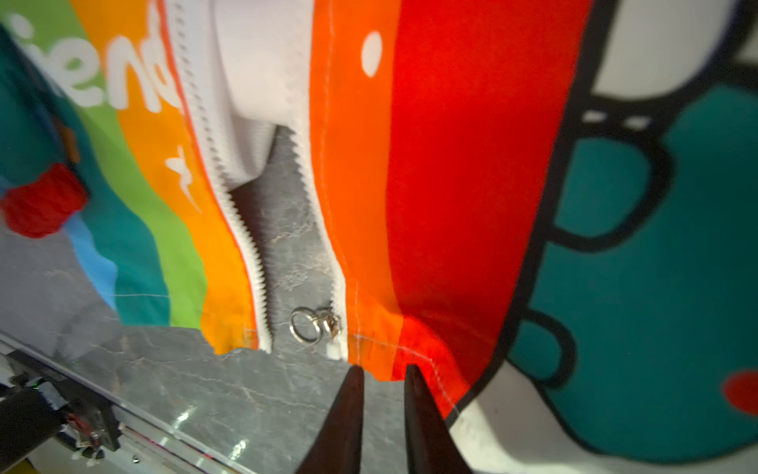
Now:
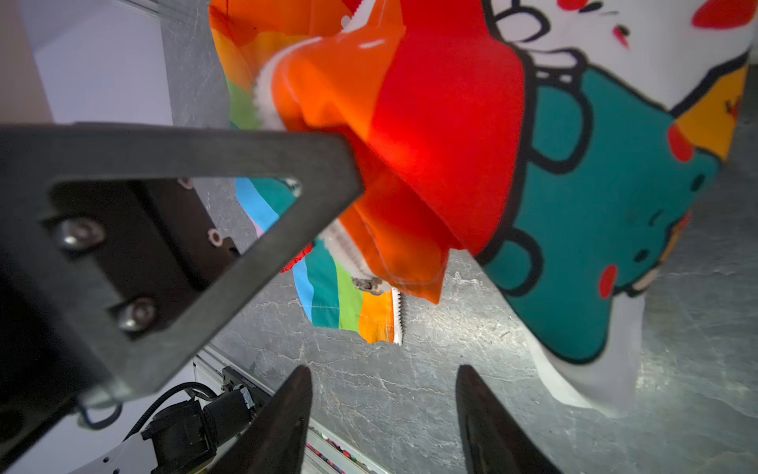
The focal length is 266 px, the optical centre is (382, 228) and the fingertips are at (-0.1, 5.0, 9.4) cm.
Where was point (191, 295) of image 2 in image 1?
out of view
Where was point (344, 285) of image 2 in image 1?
[173, 263]
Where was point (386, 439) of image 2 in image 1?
[256, 450]
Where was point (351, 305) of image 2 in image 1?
[188, 294]
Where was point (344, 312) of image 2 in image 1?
[177, 303]
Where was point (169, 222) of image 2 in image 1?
out of view
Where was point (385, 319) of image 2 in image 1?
[242, 321]
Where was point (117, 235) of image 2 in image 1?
out of view
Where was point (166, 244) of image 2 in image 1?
out of view
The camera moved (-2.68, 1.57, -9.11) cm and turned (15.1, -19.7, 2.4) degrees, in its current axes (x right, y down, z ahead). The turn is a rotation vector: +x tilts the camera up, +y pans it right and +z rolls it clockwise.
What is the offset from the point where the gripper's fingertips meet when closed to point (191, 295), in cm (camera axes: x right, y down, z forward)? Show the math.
In image 1: out of view, so can't triangulate
Depth by eye ≈ 7.8 cm
Right of the camera ≈ -5.6 cm
Down from the camera ≈ 1.8 cm
Offset = (right, down, depth) - fingertips = (-5.6, 1.8, 7.8) - (-0.1, 5.0, 9.4) = (-5.5, -3.2, -1.6) cm
If I closed now, would that point be between the fingertips? no
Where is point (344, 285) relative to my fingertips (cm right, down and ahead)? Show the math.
In image 1: (173, 263)
Lens distortion: small
With the camera's turn undone = (173, 263) rotated by (-15.1, 19.7, -2.4) degrees = (288, 332)
Disparity in x = 288 - 344 = -56 px
Pixels from centre = 288 - 382 = -94 px
Depth = (focal length * move right - pixels from centre * move ahead) / disparity = (266 * (-2.68) - (-94) * (-9.11)) / (-56) = (-712.88 - 856.34) / (-56) = -1569.22 / (-56) = 28.0 cm
Right of the camera ≈ -4.0 cm
Down from the camera ≈ 5.6 cm
Offset = (right, down, depth) - fingertips = (-4.0, 5.6, 28.0) - (-0.1, 5.0, 9.4) = (-3.9, 0.6, 18.6) cm
If I closed now, would that point be between the fingertips? no
